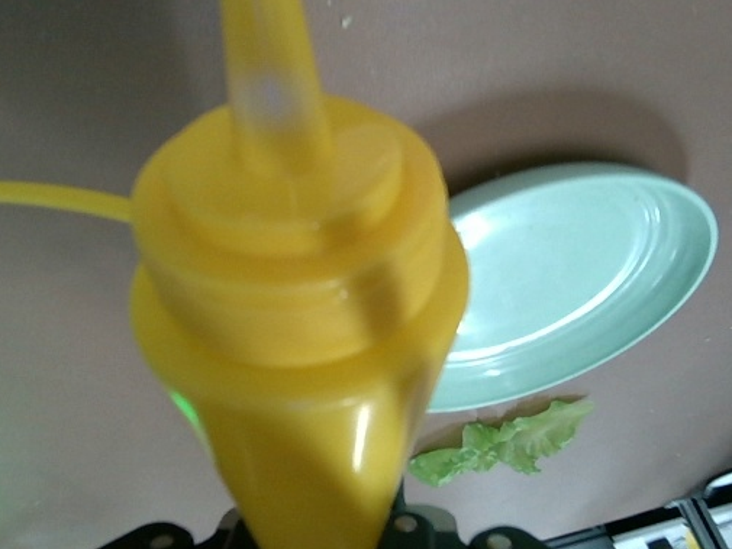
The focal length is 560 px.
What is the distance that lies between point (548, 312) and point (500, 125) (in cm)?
14.8

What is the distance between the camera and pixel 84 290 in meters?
0.238

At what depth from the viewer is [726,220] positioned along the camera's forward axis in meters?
0.302

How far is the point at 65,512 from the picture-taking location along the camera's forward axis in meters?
0.430

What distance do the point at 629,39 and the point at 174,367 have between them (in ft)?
0.641

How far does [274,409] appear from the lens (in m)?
0.068

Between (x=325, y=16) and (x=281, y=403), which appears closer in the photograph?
(x=281, y=403)

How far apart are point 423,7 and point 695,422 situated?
2.071 ft

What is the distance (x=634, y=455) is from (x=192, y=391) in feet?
2.453

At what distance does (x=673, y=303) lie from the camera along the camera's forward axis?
0.992 feet

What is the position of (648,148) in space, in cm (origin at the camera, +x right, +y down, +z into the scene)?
(12.3, -5.5, 23.9)

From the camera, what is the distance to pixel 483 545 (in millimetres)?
108

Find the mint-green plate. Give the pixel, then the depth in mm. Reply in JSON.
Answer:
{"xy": [579, 286], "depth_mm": 309}

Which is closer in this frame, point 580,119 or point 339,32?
point 339,32

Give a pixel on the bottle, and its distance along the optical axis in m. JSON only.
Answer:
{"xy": [300, 365], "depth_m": 0.069}

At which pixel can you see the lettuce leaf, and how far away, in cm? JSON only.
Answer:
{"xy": [499, 445], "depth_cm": 49.1}

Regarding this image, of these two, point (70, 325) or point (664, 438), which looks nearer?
point (70, 325)

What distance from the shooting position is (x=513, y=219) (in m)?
0.245

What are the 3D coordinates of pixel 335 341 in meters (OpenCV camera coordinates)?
(-0.004, 0.008, 0.069)

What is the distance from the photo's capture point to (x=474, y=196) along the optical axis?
210 millimetres
